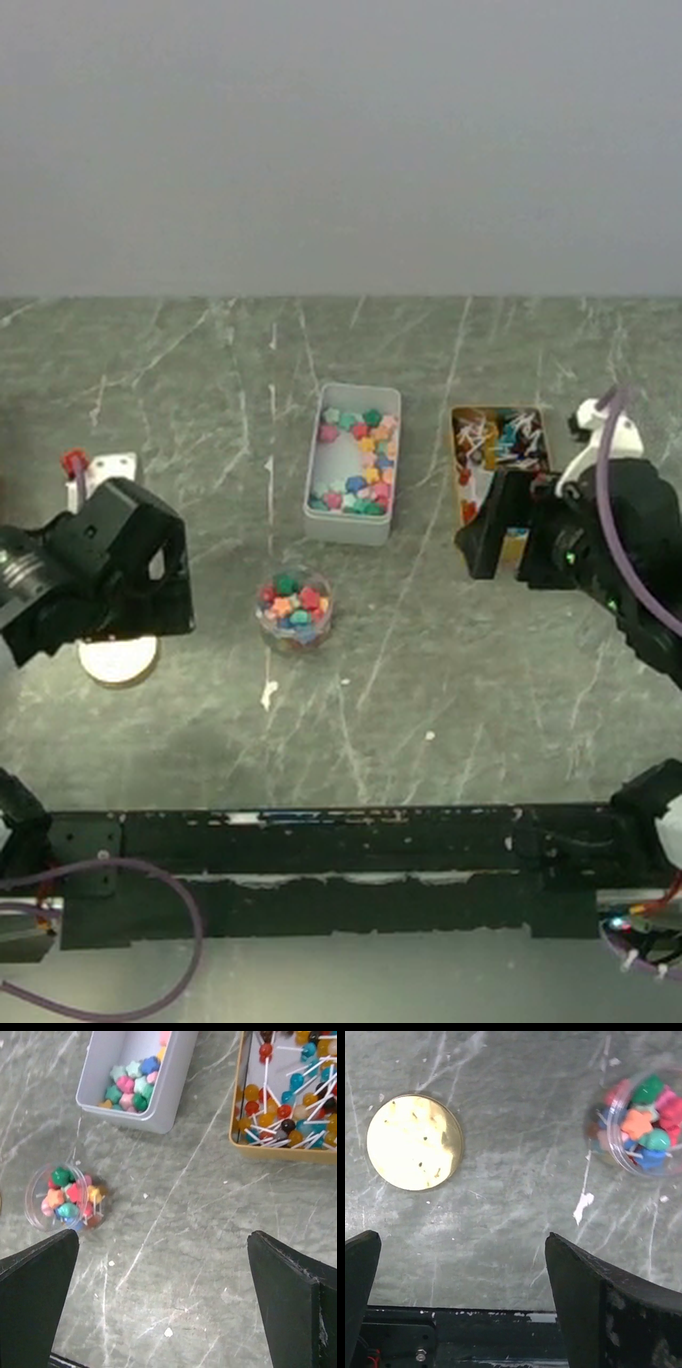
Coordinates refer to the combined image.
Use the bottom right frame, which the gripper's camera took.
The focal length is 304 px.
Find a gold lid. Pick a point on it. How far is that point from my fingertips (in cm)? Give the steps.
Where the fingertips would meet: pixel (460, 1236), depth: about 14.9 cm
Gold lid: pixel (415, 1142), depth: about 26.3 cm
Forward = object depth - fingertip depth = 26.3 - 14.9 = 11.4 cm
Right of the fingertips: about -4.5 cm
Down from the fingertips: about -6.9 cm
Distance = sqrt(forward^2 + right^2 + down^2) = sqrt(11.4^2 + (-4.5)^2 + (-6.9)^2) = 14.1 cm
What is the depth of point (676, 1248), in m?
0.317
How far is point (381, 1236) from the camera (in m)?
0.299
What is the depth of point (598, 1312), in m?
0.086
